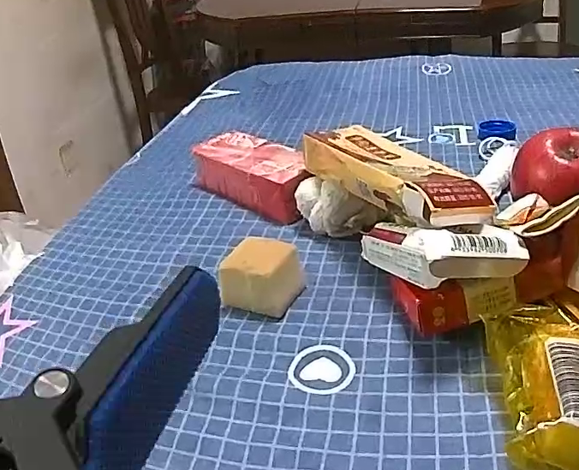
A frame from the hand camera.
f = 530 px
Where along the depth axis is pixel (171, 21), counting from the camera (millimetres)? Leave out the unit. 2017
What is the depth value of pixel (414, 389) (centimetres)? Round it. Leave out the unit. 25
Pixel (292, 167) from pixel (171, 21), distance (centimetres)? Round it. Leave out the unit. 186
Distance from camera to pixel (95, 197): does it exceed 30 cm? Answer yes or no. yes
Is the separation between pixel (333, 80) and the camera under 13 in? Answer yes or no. no
